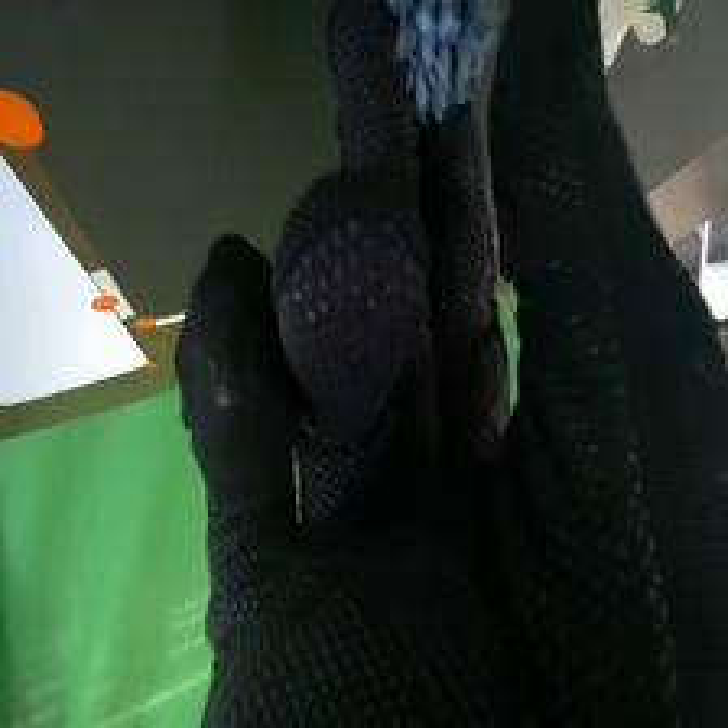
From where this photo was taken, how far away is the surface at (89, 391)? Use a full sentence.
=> From the lens, the surface at (89, 391) is about 26.5 cm away.
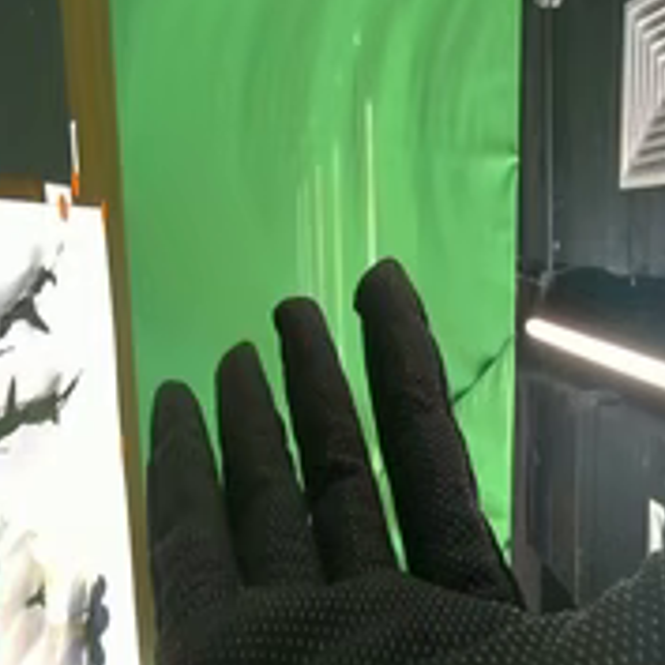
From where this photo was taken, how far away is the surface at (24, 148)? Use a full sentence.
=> From the lens, the surface at (24, 148) is about 28.6 cm away.
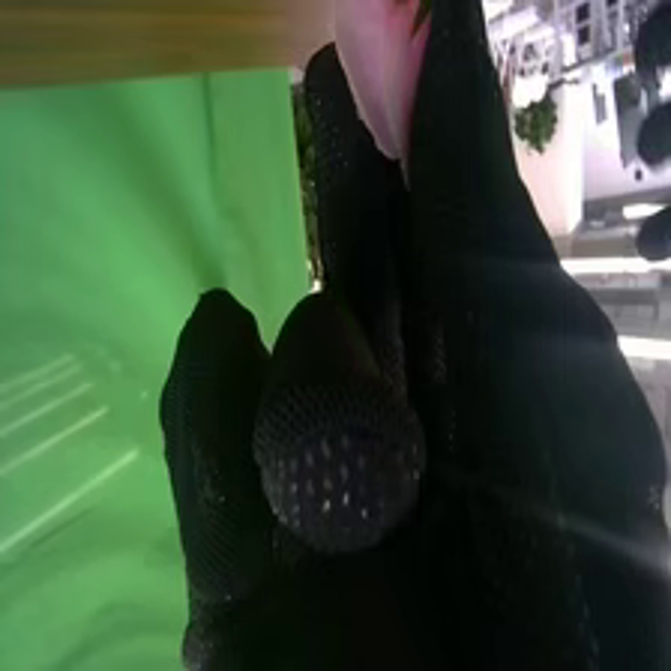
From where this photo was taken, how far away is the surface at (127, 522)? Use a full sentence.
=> From the lens, the surface at (127, 522) is about 84.5 cm away.
